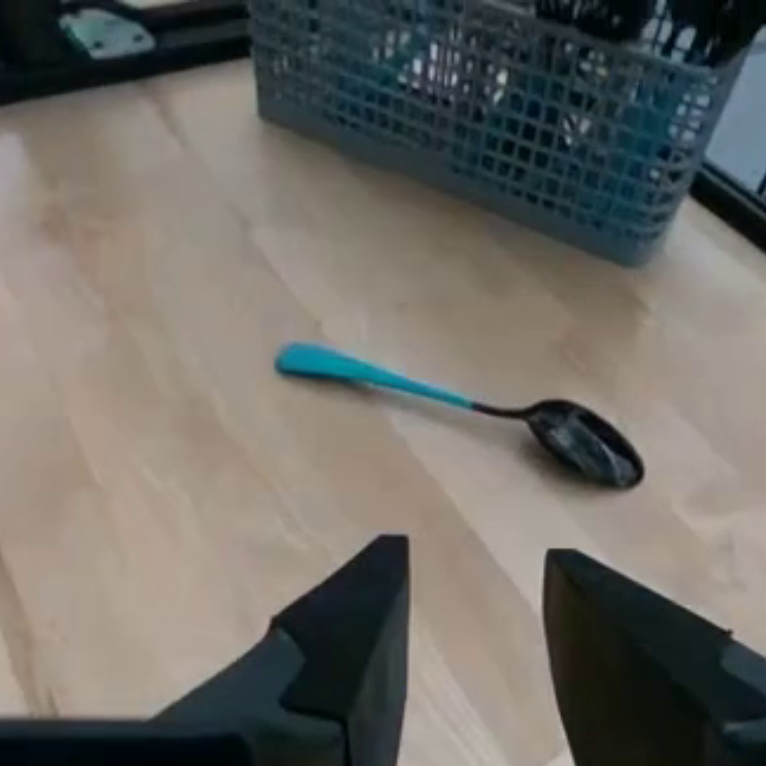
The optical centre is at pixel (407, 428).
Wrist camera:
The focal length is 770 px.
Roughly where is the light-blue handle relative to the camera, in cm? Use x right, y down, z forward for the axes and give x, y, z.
(-5.7, -3.9, 40.6)

